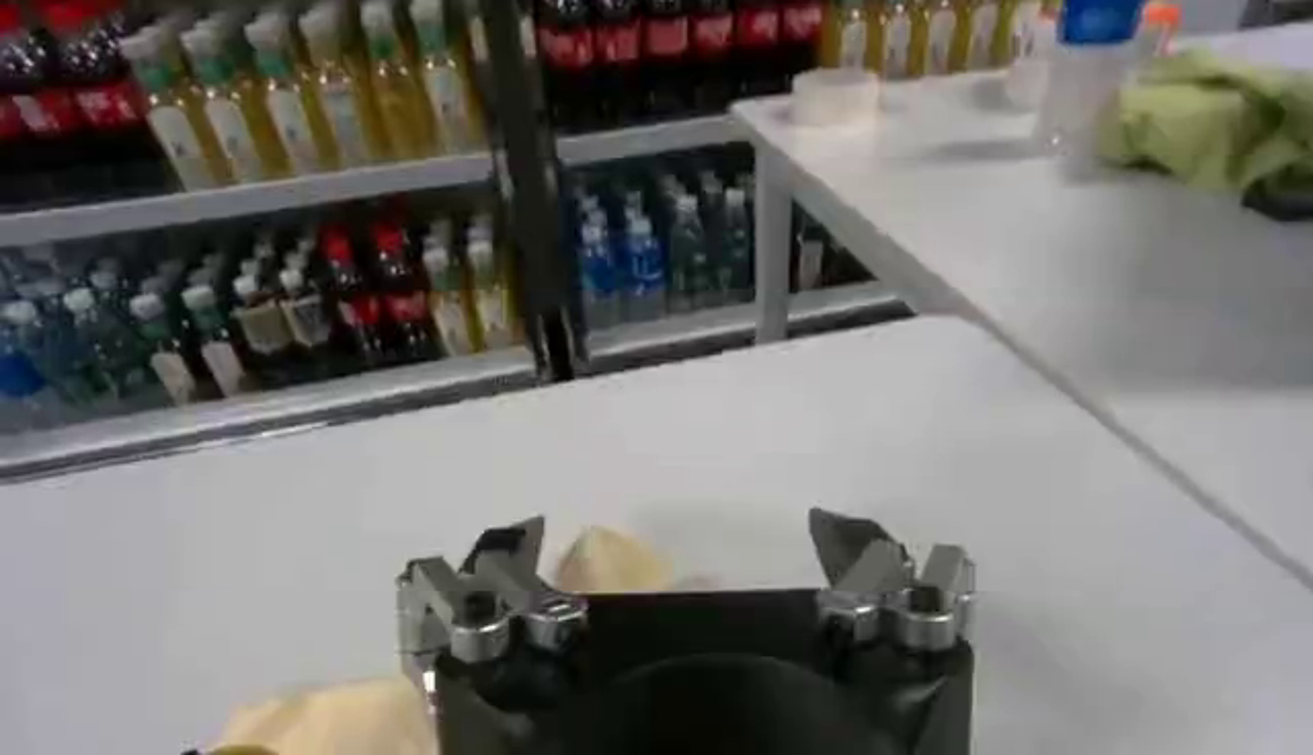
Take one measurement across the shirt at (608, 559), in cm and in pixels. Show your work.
Physical span ≈ 3.9 cm
Edges: (561, 559), (663, 559)
Span in pixels = 663 - 561 = 102 px
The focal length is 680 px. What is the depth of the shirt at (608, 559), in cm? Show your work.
Depth = focal length * physical span / span in pixels = 680 * 3.9 / 102 = 26.0 cm
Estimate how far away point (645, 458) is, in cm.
31.6
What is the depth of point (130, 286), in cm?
105.4
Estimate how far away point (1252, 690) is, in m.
0.210
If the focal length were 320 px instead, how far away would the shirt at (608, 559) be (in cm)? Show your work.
Depth = focal length * physical span / span in pixels = 320 * 3.9 / 102 = 12.2 cm
